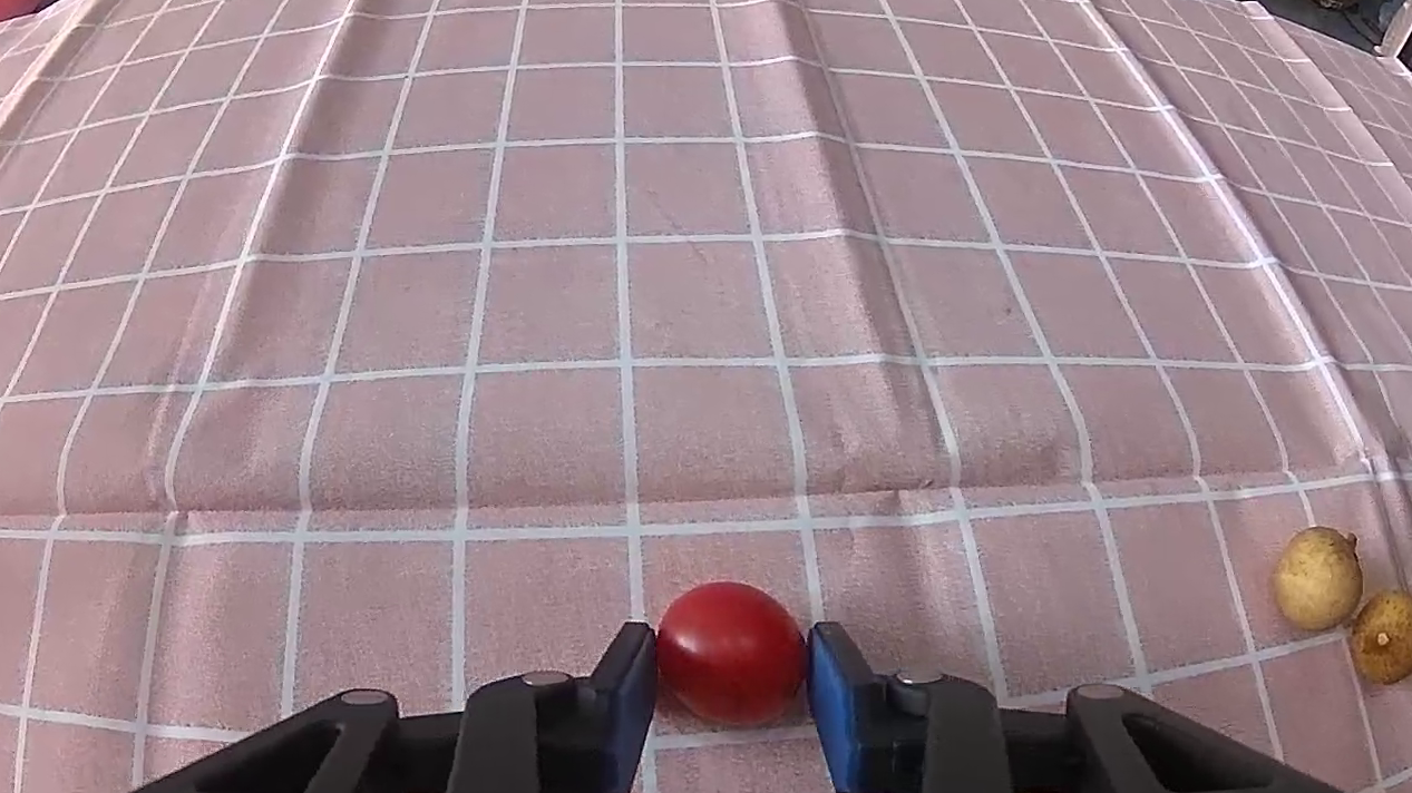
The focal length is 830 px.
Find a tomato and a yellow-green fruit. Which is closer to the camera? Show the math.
Tomato: at (730, 649), depth ~ 14.7 cm
Yellow-green fruit: at (1318, 579), depth ~ 17.3 cm
Compare the depths: 14.7 < 17.3
Closer: tomato
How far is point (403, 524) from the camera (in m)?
0.179
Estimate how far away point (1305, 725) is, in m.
0.172
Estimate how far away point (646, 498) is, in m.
0.189
